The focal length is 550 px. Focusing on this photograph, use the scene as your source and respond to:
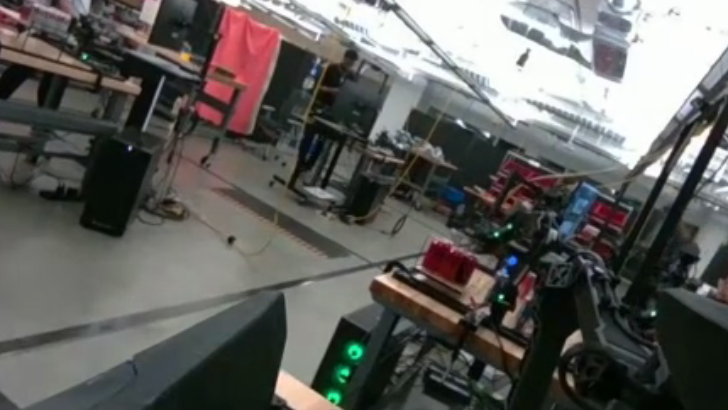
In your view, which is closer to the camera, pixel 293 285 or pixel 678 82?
pixel 293 285

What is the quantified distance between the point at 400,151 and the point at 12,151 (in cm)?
340.1

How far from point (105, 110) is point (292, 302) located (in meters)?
1.876

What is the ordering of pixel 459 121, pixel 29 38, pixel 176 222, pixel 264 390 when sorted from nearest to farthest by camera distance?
pixel 264 390 < pixel 29 38 < pixel 176 222 < pixel 459 121

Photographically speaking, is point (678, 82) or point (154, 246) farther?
point (678, 82)

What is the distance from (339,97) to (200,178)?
1642mm

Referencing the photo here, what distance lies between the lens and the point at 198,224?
4.463 meters

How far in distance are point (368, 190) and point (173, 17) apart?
8.442 ft

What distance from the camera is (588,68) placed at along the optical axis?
5159 millimetres

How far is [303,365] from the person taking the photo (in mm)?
2949

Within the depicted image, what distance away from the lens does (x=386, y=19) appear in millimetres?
5715

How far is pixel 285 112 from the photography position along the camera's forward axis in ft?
20.920

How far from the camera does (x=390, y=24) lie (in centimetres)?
571.4

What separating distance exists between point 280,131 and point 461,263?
477.4 cm

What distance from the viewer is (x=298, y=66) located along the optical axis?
20.494 ft

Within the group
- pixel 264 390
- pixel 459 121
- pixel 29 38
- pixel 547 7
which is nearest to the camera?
pixel 264 390

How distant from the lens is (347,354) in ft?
7.590

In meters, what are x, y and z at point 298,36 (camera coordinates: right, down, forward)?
(-0.691, -1.839, 6.161)

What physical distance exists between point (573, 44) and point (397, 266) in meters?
4.019

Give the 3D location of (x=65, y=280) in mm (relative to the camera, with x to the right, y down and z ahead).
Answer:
(-1474, 378, 2885)

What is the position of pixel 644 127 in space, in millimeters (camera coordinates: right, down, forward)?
(2744, -759, 5100)

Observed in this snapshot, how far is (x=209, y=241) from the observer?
420.5 cm

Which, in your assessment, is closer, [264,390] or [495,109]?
[264,390]
